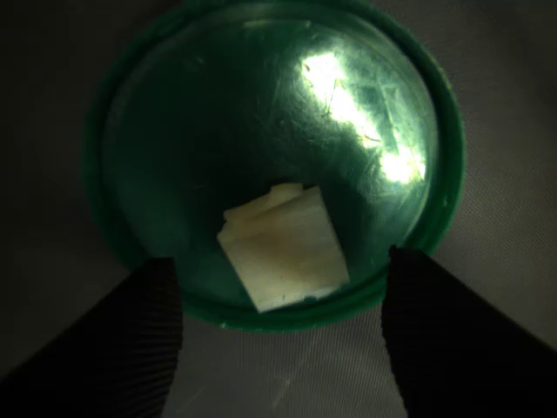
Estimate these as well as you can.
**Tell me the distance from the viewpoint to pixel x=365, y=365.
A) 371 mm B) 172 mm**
B

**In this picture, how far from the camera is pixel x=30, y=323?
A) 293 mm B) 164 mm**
B

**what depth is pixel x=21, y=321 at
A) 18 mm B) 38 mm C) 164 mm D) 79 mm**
C

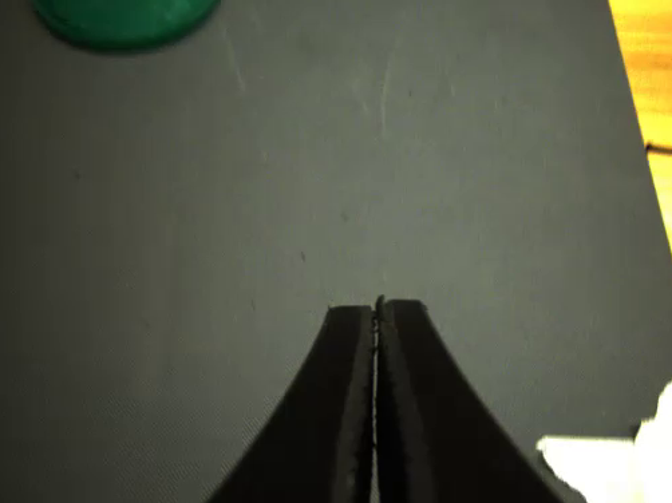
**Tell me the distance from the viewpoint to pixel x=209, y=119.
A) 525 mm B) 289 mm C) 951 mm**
B

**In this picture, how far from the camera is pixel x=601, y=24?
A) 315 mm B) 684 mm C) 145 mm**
A

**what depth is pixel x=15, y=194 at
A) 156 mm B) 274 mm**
B

